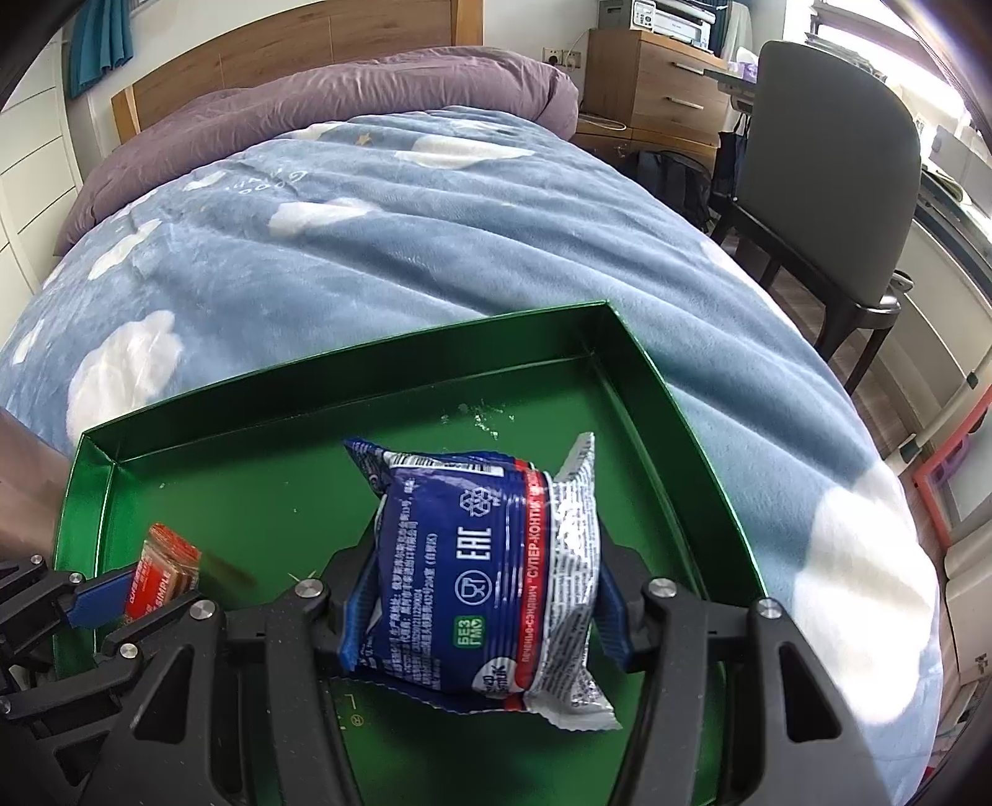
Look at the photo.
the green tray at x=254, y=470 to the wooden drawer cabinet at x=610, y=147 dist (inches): 56.4
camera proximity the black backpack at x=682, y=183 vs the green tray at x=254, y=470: green tray
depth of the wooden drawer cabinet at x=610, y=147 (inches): 41.4
